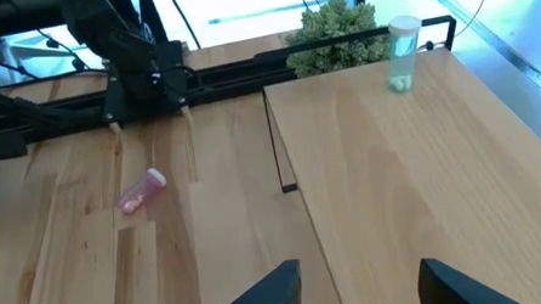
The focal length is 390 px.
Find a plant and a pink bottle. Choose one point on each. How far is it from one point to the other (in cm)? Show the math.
Plant: pixel (339, 20), depth ≈ 49.8 cm
Pink bottle: pixel (147, 187), depth ≈ 49.2 cm
Offset in the image plane ≈ 32.2 cm
Depth offset = 49.8 - 49.2 = 0.6 cm
Total distance = √(offset in the image plane² + depth offset²) = √(32.2² + 0.6²) = 32.2 cm
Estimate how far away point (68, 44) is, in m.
0.767
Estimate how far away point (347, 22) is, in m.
0.496
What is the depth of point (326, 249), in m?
0.255
